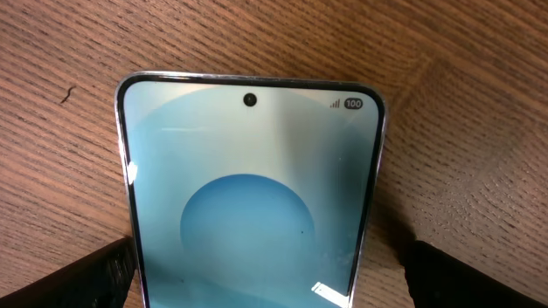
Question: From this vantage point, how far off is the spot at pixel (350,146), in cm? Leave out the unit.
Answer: 8.4

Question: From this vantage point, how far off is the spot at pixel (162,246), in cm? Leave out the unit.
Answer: 9.4

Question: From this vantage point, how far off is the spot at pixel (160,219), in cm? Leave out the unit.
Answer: 9.1

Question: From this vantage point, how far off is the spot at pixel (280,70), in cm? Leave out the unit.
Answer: 7.9

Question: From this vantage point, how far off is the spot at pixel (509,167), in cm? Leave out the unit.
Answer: 8.8

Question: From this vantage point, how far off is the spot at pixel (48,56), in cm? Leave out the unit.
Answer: 7.8

